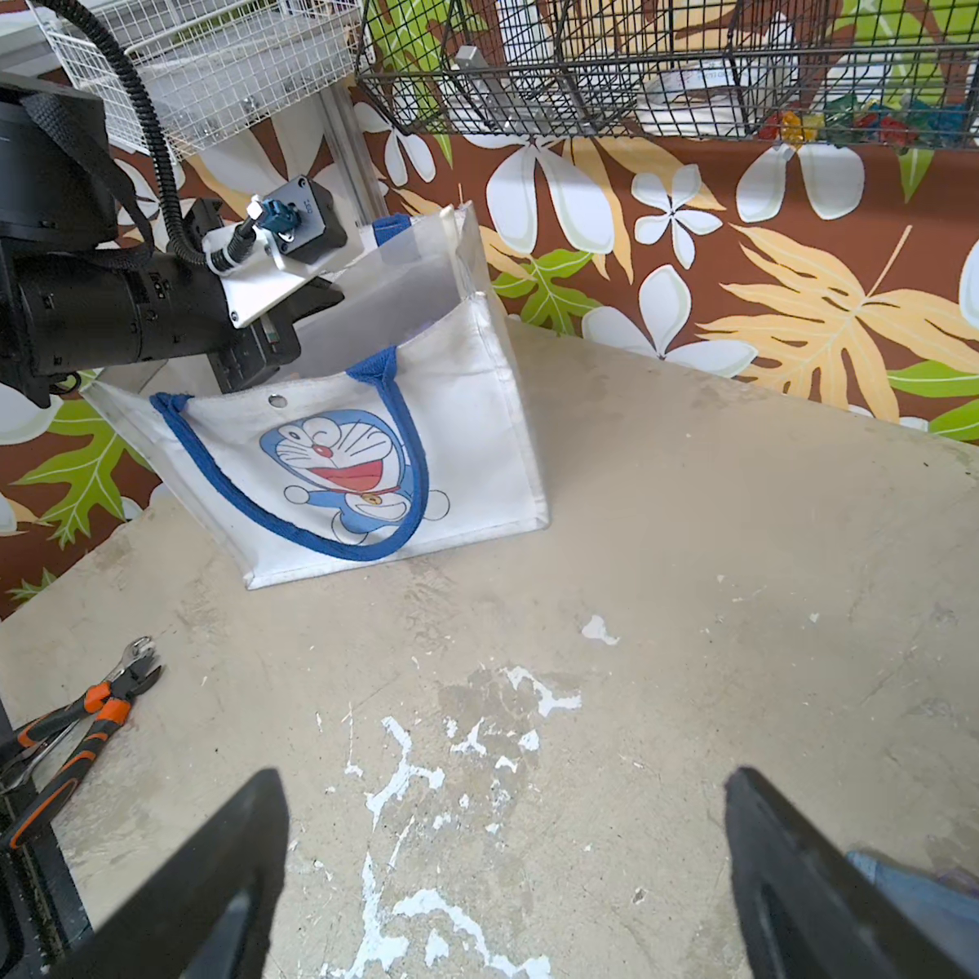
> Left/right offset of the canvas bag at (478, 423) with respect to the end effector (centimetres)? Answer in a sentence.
The lateral shift required before the jaws line up with the canvas bag at (478, 423) is 2.3 cm to the left.
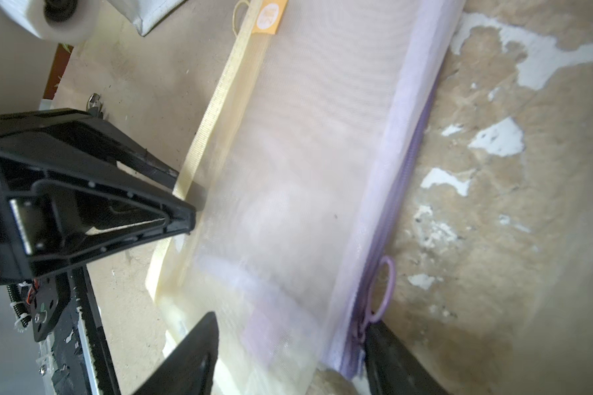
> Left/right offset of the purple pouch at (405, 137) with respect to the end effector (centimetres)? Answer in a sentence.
The lateral shift required before the jaws line up with the purple pouch at (405, 137) is 5.2 cm to the right.
